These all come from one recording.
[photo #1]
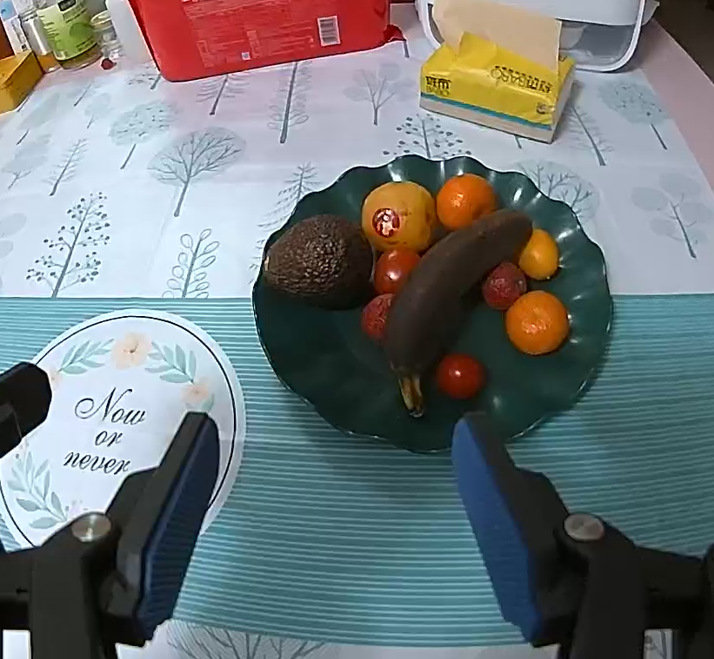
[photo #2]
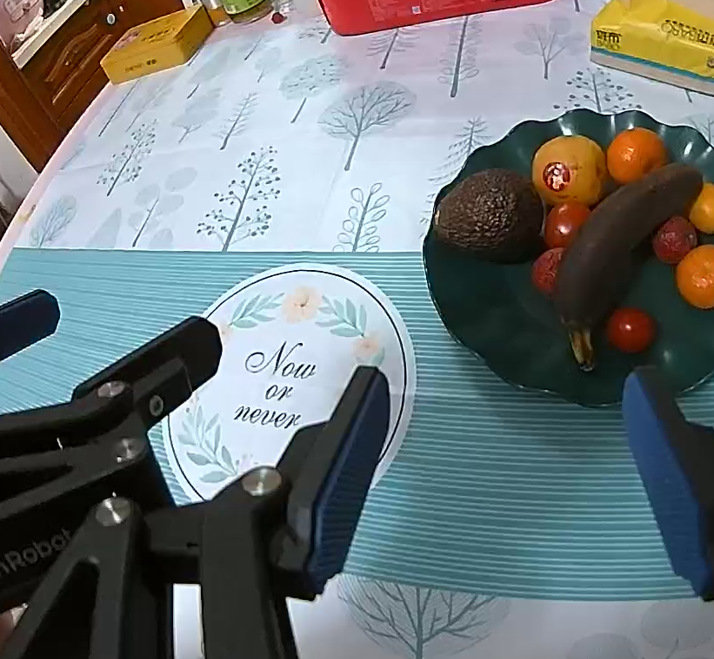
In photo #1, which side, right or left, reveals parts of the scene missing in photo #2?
right

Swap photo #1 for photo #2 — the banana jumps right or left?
right

